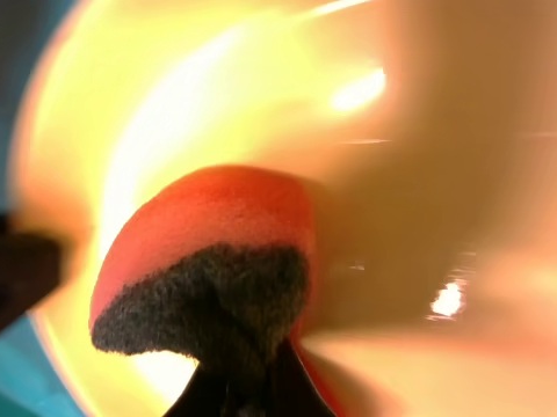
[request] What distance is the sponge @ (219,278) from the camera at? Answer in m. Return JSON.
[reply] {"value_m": 0.07}
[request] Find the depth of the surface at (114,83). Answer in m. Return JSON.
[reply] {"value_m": 0.09}
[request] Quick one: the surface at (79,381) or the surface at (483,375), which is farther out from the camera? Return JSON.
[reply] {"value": "surface at (79,381)"}
